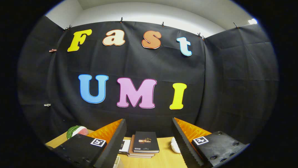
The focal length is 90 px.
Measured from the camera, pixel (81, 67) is 72 centimeters away.
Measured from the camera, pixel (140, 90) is 81 centimeters away.
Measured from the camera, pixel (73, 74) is 70 centimeters away.
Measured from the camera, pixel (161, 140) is 66 centimeters away.
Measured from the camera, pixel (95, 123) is 73 centimeters away.
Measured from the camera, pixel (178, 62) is 87 centimeters away.
